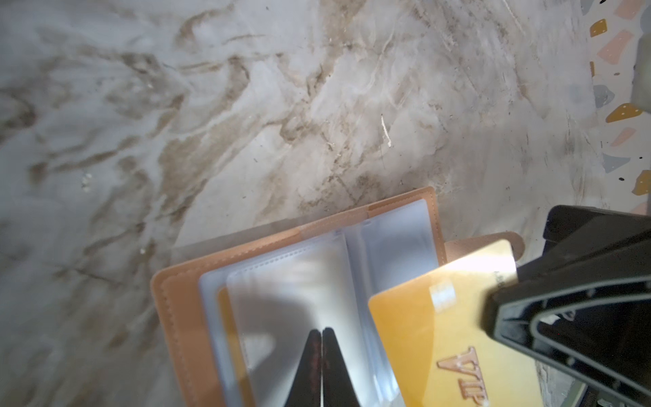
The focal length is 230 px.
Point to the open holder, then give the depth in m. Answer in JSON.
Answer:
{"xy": [175, 317], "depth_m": 0.083}

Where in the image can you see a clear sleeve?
[293,282]

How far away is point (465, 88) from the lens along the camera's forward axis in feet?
0.64

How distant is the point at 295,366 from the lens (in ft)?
0.33

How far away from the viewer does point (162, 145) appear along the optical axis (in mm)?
90

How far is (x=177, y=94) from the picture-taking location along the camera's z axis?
0.305 feet

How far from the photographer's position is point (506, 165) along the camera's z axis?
22.1cm

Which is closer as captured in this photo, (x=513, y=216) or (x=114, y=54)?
(x=114, y=54)

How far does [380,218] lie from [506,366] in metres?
0.08

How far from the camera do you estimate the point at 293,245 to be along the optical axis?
0.10 m

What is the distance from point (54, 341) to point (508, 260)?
0.509 ft

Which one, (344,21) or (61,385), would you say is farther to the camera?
(344,21)

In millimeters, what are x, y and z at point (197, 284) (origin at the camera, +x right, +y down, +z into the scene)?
(-47, 25, 86)

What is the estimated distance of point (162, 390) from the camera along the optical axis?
0.282ft

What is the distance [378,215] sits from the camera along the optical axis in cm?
13.0

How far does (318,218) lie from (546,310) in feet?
0.31

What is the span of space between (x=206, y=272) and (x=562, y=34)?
1.649ft

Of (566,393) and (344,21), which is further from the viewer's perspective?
(566,393)

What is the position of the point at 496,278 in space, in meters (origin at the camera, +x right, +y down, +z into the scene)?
(0.064, 0.022, 0.084)
